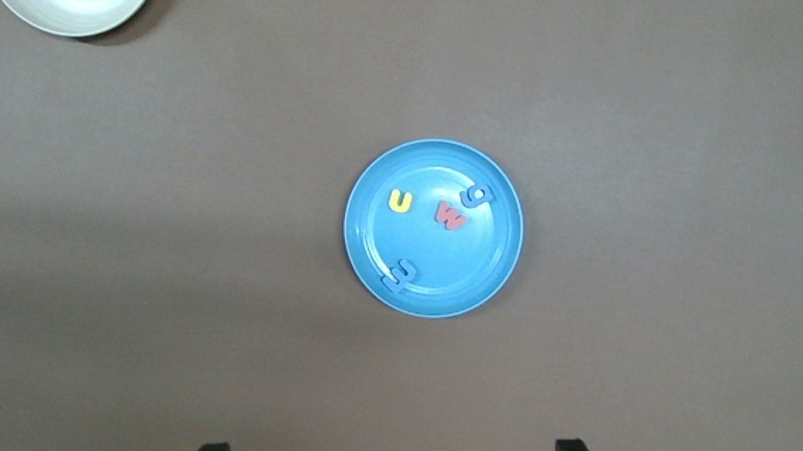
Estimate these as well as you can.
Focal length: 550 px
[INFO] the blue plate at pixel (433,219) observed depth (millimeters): 622
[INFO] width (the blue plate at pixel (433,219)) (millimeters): 196
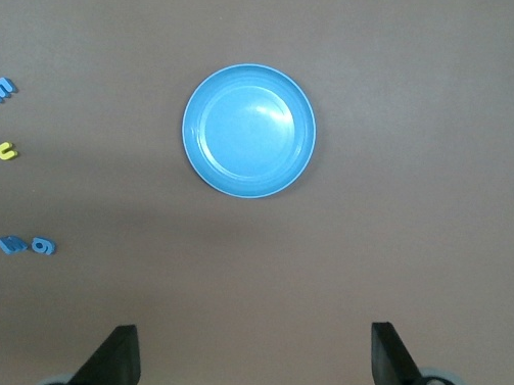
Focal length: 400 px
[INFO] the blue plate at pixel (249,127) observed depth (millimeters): 602
